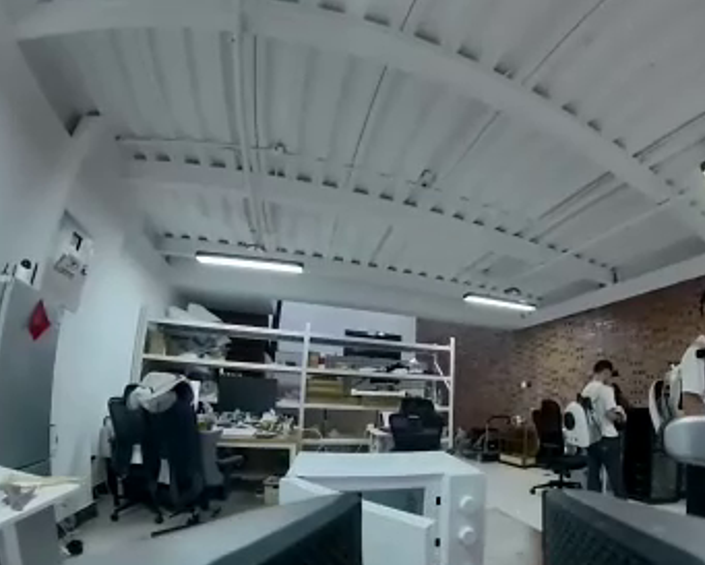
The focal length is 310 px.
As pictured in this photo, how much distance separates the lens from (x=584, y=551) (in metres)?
0.04

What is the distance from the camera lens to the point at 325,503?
2.99 inches

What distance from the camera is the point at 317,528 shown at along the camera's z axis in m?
0.07

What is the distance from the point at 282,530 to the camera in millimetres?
60

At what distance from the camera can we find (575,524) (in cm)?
4.9

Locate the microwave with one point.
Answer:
[441, 512]

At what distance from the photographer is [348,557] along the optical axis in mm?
70

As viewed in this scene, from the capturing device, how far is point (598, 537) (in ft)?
0.13
